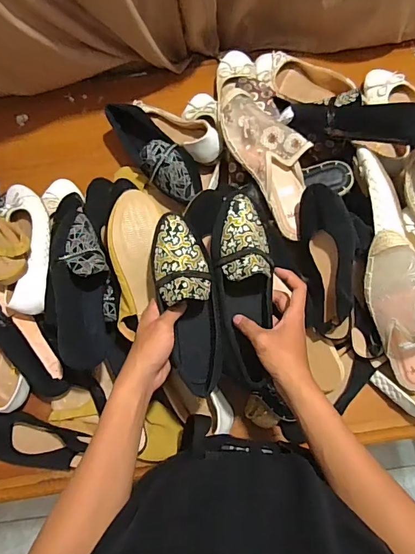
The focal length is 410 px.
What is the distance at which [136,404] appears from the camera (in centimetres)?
48.4

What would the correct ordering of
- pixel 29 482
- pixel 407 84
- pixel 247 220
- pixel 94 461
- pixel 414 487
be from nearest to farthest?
pixel 94 461 → pixel 247 220 → pixel 29 482 → pixel 407 84 → pixel 414 487

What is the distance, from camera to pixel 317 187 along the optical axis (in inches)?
24.09

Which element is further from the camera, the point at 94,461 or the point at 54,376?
the point at 54,376

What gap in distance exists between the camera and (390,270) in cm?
59.9

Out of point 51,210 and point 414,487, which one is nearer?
point 51,210

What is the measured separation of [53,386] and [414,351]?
1.854 ft

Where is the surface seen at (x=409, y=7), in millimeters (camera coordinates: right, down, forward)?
(354, -470, 727)

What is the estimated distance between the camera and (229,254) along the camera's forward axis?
54.0cm

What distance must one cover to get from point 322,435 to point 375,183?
1.272ft

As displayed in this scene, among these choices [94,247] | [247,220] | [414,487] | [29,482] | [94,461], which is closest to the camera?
[94,461]

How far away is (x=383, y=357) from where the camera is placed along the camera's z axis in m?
0.661

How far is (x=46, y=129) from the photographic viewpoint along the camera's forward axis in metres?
0.842

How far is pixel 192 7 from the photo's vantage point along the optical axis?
2.267 ft

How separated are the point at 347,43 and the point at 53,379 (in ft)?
2.707

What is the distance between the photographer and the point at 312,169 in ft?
2.285

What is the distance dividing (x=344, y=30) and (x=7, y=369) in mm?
870

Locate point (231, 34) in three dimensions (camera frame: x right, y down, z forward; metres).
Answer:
(0.048, -0.491, 0.841)

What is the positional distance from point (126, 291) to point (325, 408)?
31.6 centimetres

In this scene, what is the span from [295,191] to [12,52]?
0.518 m

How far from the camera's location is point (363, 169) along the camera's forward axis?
2.175ft

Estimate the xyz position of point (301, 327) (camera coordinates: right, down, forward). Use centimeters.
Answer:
(12.1, 6.4, 53.1)
